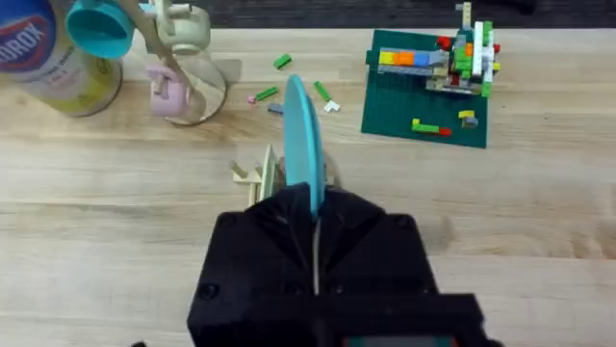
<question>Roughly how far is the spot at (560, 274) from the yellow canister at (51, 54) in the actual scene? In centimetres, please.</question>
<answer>62.6</answer>
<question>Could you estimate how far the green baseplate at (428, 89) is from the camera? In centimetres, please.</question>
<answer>44.0</answer>
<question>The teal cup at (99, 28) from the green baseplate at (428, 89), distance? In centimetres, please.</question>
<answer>36.9</answer>
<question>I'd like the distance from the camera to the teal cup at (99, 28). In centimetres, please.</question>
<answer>34.4</answer>
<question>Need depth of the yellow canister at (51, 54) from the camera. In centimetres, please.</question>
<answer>38.9</answer>
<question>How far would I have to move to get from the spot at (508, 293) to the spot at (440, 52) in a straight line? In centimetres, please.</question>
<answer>28.7</answer>
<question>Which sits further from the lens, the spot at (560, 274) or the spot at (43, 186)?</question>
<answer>spot at (43, 186)</answer>
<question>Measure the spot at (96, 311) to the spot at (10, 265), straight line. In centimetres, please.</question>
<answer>13.3</answer>
